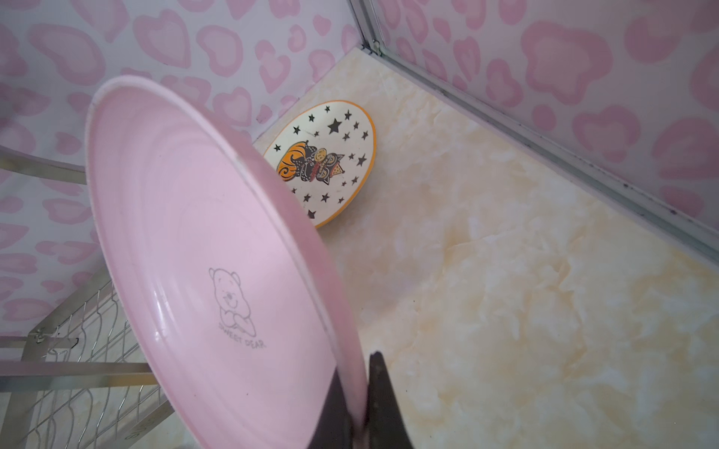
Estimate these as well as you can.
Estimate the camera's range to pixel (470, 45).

~0.339 meters

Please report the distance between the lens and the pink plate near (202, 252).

~0.145 meters

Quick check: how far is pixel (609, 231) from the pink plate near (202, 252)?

~0.324 meters

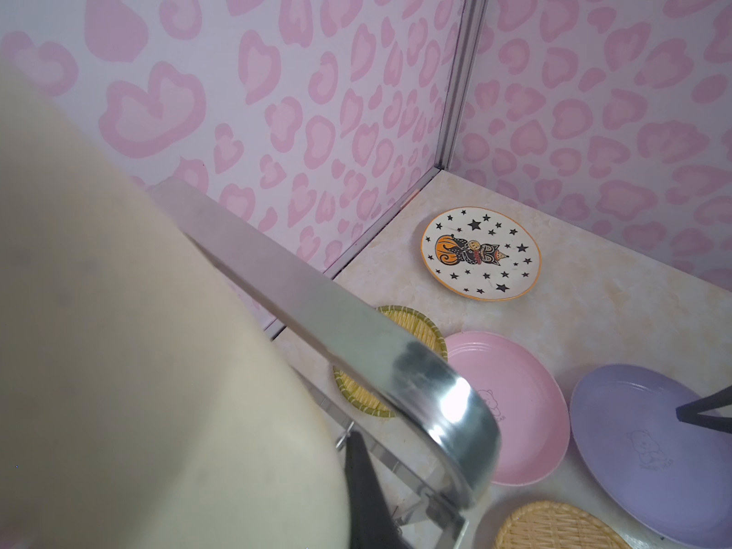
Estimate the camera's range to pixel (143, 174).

~0.283 meters

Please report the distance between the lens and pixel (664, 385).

~0.490 meters

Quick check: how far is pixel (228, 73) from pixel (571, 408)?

~0.601 meters

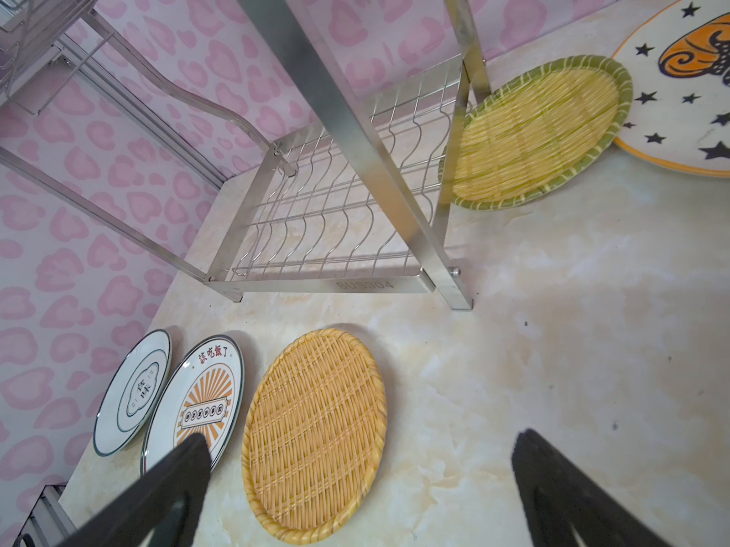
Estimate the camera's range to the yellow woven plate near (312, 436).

~0.306 meters

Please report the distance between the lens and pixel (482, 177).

~0.339 meters

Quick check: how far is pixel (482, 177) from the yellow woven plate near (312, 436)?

~0.311 meters

